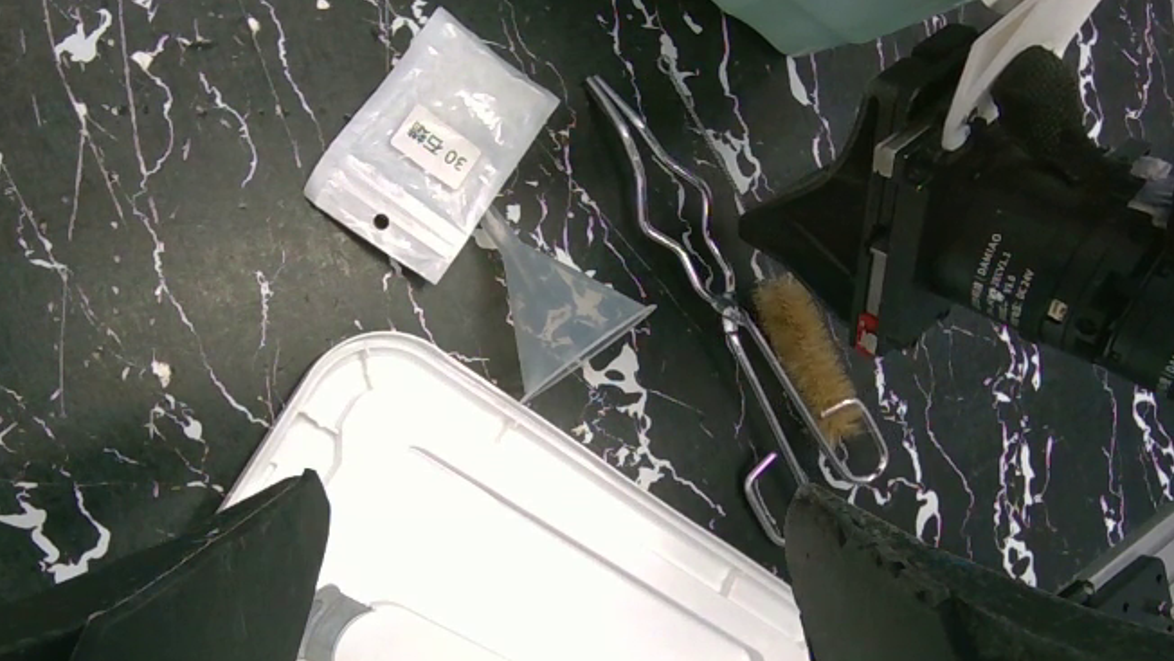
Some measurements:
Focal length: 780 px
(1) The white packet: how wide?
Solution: 2.3 in
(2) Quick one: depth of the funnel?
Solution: 12.8 in
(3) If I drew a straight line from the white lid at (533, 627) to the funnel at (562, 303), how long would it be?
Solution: 5.3 in
